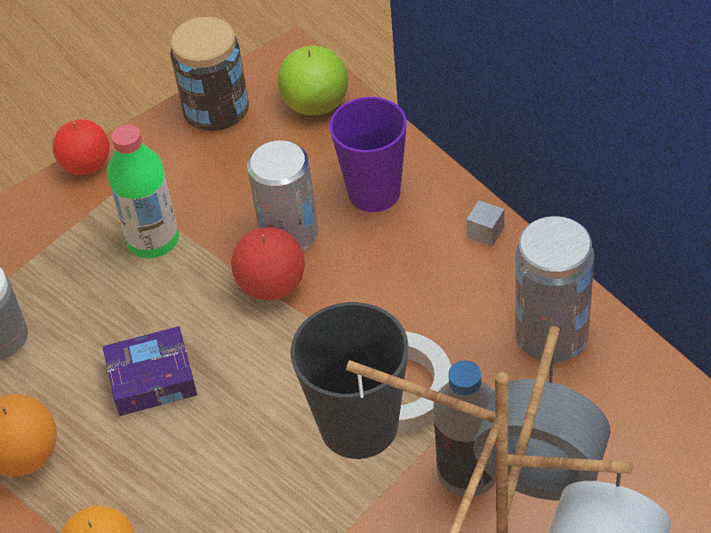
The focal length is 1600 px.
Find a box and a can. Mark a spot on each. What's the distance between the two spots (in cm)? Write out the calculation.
Box: pixel (149, 370), depth ≈ 164.8 cm
Can: pixel (283, 190), depth ≈ 168.8 cm
Offset in the image plane ≈ 23.3 cm
Depth offset = 168.8 - 164.8 = 4.0 cm
Distance = sqrt(offset in the image plane^2 + depth offset^2) = sqrt(23.3^2 + 4.0^2) = 23.6 cm
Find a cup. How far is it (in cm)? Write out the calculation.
Location: (326, 366)
Edge pixels: (331, 305), (388, 445)
Span in pixels = sqrt((388 - 331)^2 + (445 - 305)^2) = 151 px
Actual span ≈ 12.0 cm
Depth = focal length * actual span / span in pixels = 1600 * 12.0 / 151 = 127.2 cm
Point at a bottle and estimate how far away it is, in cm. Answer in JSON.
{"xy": [460, 430], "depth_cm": 147.2}
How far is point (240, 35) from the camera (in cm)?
333.2
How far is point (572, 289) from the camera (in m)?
1.560
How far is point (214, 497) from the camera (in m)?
1.579
